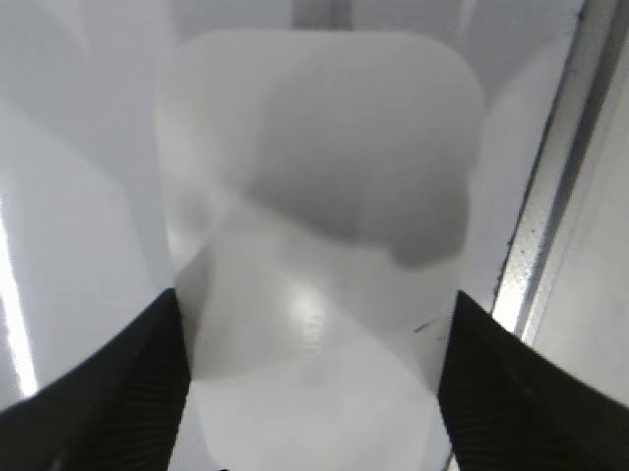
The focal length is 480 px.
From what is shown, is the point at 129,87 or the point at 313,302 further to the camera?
the point at 129,87

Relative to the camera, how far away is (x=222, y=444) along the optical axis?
0.131m

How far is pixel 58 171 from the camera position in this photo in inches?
5.58

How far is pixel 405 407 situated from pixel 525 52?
99mm

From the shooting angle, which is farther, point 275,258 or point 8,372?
point 8,372

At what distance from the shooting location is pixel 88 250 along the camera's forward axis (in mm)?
153

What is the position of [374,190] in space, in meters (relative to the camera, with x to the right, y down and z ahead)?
(0.011, -0.005, 0.092)

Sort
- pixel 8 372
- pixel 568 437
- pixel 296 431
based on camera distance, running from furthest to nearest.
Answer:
1. pixel 8 372
2. pixel 296 431
3. pixel 568 437

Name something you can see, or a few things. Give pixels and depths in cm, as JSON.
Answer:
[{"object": "eraser", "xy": [320, 216], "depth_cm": 9.4}]

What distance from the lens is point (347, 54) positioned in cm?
8.4

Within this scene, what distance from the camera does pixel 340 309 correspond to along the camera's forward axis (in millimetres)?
102

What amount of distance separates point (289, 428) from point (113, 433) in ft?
0.195

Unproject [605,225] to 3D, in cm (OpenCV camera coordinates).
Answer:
(9.8, 0.3, 16.4)

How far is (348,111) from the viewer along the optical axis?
8.7cm

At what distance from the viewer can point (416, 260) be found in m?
0.098

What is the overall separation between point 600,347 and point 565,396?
13.7 centimetres

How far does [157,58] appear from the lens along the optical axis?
130mm

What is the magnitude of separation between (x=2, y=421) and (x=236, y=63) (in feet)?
0.217
